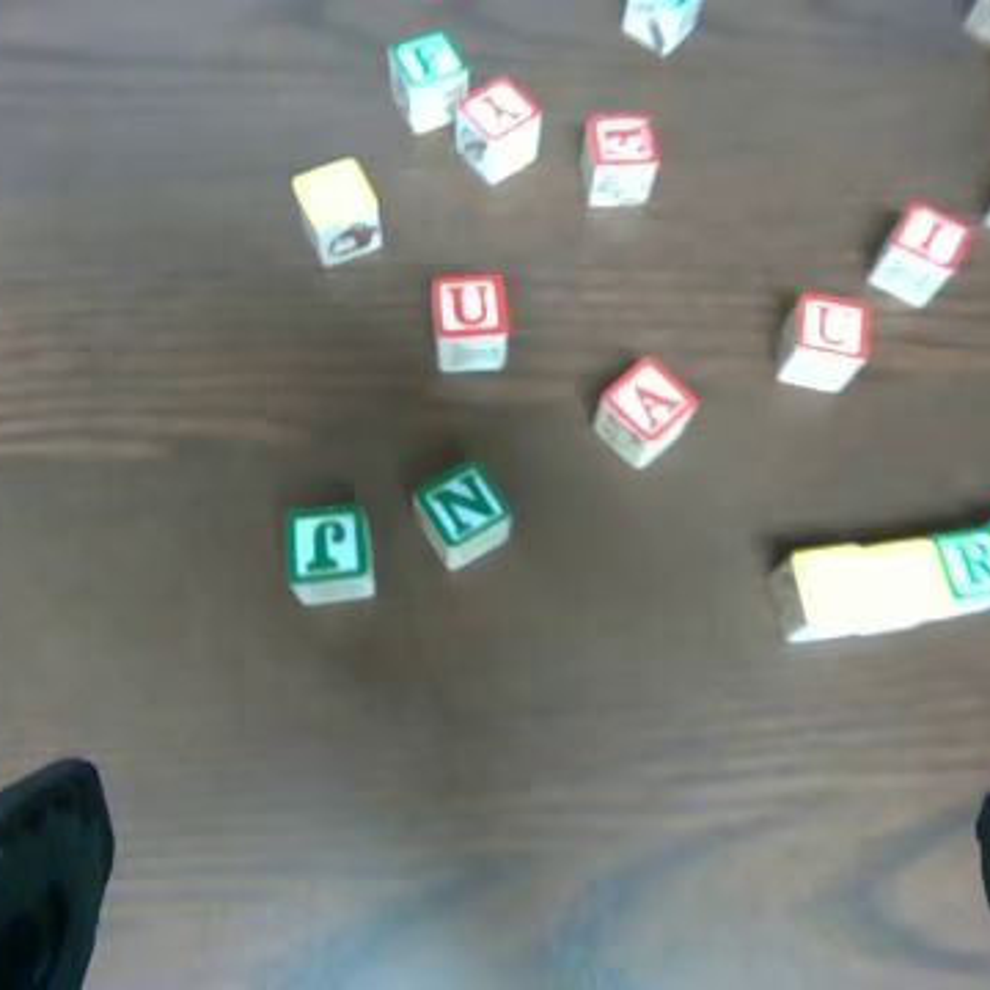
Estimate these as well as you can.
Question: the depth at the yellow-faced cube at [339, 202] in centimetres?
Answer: Roughly 39.8 cm from the viewpoint.

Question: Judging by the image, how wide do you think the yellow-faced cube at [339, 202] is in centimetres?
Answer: It's about 3.3 cm across.

